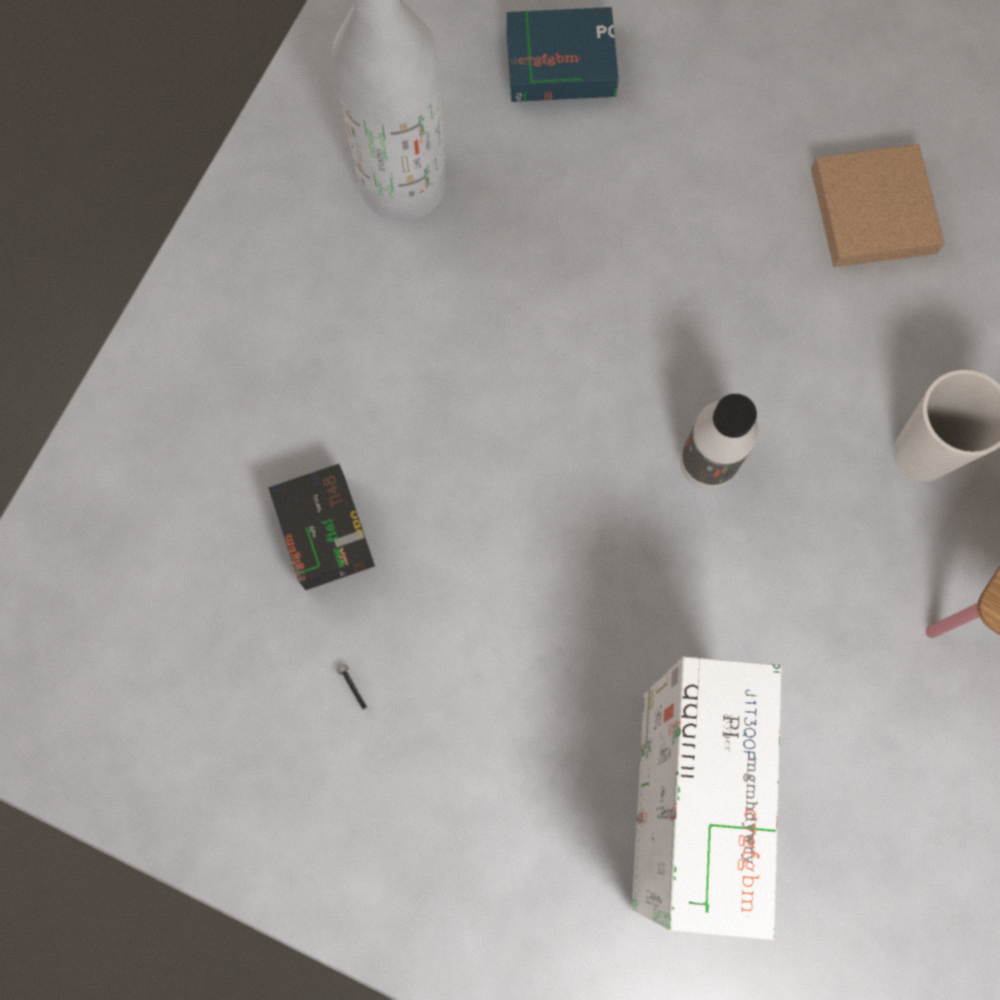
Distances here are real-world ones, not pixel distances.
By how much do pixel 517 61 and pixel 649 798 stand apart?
63.3 centimetres

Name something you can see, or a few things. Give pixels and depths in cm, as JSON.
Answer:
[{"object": "bolt", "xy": [351, 685], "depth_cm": 96.8}, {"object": "box", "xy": [561, 54], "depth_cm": 109.0}]

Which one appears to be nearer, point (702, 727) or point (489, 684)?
point (702, 727)

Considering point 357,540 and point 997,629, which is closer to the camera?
point 997,629

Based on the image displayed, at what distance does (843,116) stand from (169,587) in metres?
0.71

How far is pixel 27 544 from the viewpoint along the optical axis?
100.3cm

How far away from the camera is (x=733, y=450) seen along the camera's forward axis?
92.6 centimetres

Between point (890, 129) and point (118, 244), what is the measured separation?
3.683 ft

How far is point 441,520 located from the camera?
1009mm

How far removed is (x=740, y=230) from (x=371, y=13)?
38.8 centimetres

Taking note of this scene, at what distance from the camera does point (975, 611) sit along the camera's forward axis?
0.89 meters

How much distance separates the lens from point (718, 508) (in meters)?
1.01

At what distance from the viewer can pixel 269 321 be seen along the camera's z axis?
1053 millimetres

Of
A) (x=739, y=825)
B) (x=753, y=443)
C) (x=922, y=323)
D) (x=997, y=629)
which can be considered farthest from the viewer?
(x=922, y=323)

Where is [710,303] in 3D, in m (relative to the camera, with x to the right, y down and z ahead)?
(0.178, -0.166, 1.059)

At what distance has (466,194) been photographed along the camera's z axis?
3.559 feet

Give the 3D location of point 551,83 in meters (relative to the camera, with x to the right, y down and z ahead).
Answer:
(0.045, -0.361, 1.084)

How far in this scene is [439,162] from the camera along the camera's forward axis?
3.373 feet
